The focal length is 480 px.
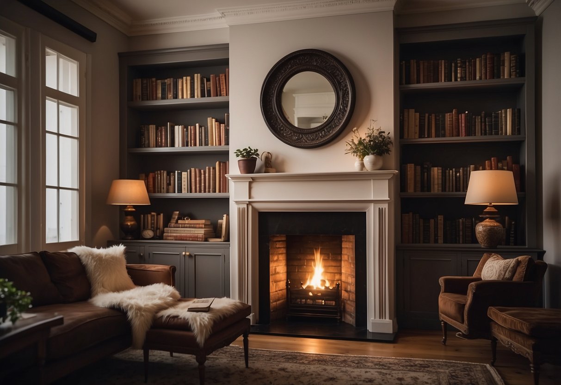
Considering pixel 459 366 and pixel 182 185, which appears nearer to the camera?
pixel 459 366

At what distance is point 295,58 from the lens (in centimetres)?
465

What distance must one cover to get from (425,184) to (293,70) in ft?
5.63

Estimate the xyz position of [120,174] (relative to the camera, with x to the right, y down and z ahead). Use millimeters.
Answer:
(-1766, -196, 5250)

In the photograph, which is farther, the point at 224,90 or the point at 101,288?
the point at 224,90

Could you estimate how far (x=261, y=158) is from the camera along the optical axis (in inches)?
187

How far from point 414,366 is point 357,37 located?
2943 millimetres

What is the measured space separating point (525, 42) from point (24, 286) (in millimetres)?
4620

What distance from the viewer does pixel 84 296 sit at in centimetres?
351

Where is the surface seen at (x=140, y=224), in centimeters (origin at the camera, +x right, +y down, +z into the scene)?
(-157, 35, 533)

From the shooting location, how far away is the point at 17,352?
7.98 feet

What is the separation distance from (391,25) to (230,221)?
2.43 m

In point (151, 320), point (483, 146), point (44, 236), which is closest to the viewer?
point (151, 320)

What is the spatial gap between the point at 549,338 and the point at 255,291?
2554mm

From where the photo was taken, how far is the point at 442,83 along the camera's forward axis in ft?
15.0

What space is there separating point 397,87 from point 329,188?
1.22 metres

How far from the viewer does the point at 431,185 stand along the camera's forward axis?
4695 mm

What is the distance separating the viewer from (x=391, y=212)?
14.3 ft

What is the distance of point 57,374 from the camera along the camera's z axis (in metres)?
2.62

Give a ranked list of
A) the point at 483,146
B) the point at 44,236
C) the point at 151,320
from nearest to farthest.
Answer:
1. the point at 151,320
2. the point at 44,236
3. the point at 483,146

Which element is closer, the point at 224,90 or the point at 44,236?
the point at 44,236

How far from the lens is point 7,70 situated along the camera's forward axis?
378 centimetres

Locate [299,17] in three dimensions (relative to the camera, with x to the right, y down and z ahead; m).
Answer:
(0.19, -1.71, 4.65)
